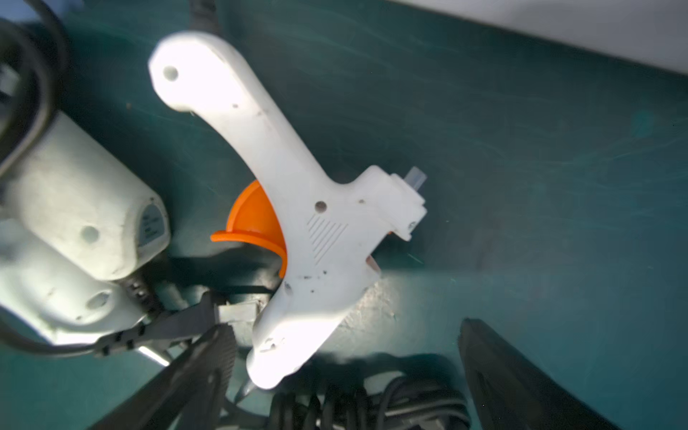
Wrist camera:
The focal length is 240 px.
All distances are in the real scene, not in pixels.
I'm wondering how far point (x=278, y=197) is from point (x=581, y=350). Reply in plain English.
Best guess: 180 mm.
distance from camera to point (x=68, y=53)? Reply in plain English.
Depth: 79 mm.
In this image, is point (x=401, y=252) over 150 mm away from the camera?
Nope
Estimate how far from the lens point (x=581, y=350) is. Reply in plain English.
134 mm from the camera.
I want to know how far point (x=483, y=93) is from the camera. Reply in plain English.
Around 105 mm.
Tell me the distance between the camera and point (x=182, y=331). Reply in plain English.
Point (x=182, y=331) sits about 89 mm away.
